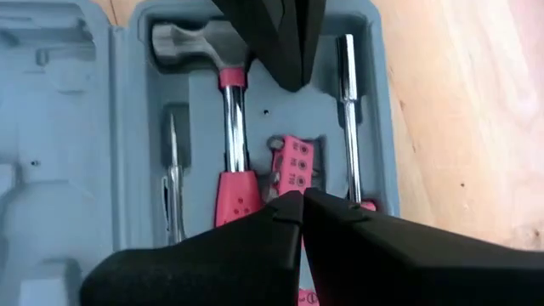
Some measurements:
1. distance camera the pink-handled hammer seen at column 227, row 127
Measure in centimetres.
12.8 cm.
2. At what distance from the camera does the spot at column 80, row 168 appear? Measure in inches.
5.3 in.
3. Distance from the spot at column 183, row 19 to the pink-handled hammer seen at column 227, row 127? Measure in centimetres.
5.4 cm.
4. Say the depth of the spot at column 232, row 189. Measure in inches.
4.8 in.
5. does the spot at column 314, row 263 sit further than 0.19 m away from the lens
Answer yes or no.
No.
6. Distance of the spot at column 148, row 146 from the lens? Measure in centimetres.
12.5 cm.
